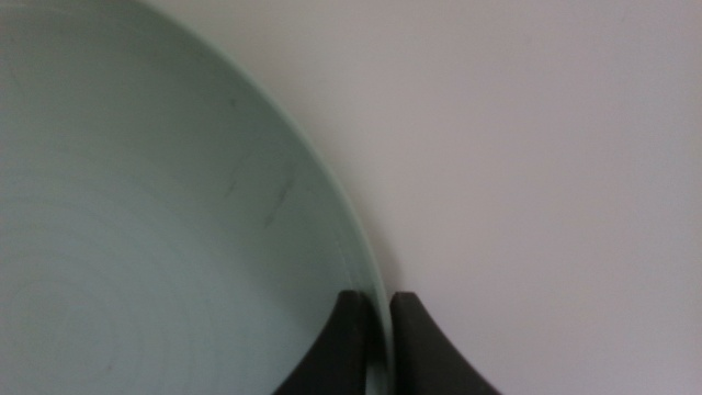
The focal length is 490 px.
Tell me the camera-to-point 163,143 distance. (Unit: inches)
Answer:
roughly 4.7 inches
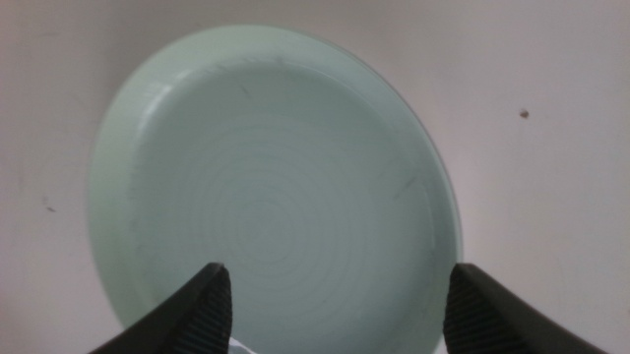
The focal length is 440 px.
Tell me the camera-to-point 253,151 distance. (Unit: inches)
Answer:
roughly 8.1 inches
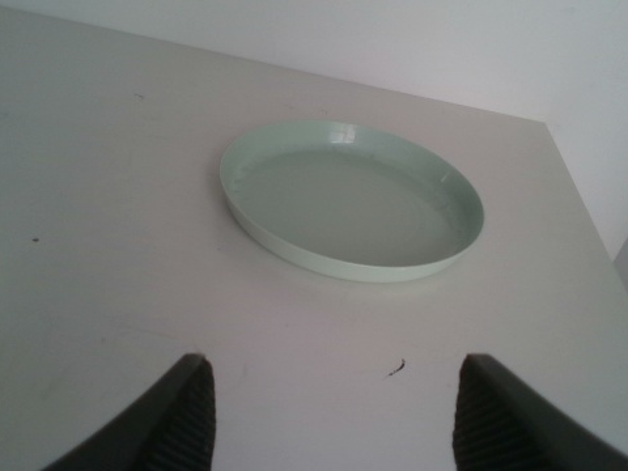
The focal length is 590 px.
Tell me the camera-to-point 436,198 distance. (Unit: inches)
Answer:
roughly 17.6 inches
